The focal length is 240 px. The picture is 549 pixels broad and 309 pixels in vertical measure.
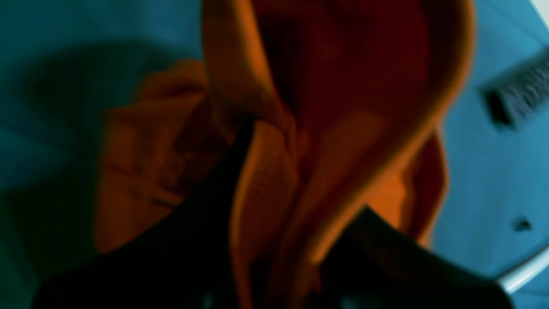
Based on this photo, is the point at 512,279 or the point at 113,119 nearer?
the point at 113,119

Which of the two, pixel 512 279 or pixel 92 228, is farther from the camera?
pixel 512 279

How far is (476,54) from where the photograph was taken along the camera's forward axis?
0.208 meters

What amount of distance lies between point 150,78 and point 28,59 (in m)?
0.080

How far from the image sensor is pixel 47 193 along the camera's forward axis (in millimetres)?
158

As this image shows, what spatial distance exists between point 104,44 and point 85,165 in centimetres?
8.5

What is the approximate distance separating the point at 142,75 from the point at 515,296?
0.378m

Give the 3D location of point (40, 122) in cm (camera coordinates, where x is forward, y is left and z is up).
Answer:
(15.7, 15.8, 2.2)

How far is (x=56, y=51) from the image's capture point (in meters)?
0.158

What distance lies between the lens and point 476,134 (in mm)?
208

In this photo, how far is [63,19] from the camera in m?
0.158

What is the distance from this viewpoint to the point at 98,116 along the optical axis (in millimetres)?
162

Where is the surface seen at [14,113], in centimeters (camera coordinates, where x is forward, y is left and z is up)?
(15.5, 17.5, 2.8)

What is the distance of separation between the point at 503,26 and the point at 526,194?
0.518ft

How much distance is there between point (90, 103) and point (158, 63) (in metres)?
0.053

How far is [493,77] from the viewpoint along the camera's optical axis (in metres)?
0.210

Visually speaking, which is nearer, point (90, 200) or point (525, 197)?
point (90, 200)

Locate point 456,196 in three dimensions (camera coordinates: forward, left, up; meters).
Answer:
(0.206, -0.160, -0.037)

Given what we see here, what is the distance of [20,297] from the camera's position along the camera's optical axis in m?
0.155

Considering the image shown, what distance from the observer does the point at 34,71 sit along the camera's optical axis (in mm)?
156

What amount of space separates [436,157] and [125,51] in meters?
0.258
